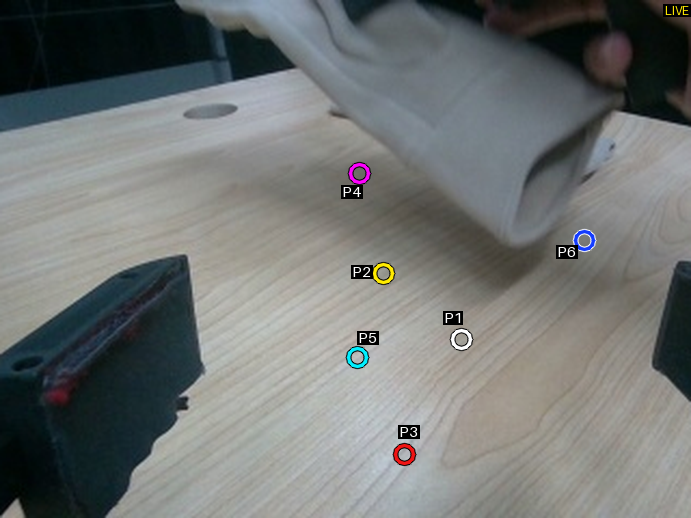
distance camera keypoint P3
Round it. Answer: 14 centimeters.
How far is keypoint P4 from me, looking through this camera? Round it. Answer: 32 centimeters.
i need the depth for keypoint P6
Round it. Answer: 23 centimeters.
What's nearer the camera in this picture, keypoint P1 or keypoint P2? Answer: Keypoint P1.
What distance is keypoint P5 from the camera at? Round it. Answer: 18 centimeters.
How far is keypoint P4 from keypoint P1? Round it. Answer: 17 centimeters.
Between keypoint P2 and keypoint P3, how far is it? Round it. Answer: 10 centimeters.
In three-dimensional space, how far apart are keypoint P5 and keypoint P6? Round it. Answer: 14 centimeters.
